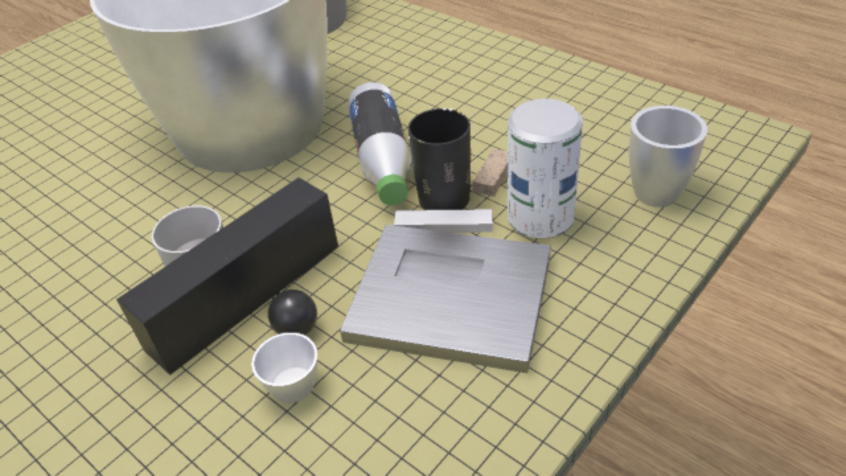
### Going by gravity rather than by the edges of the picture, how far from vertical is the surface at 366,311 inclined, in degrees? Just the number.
90

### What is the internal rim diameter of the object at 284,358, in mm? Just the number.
49

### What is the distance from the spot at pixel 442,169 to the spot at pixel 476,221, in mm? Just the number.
62

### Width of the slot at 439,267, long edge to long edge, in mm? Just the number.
36

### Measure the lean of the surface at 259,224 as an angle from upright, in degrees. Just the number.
90

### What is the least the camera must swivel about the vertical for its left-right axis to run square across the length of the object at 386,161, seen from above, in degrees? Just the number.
6

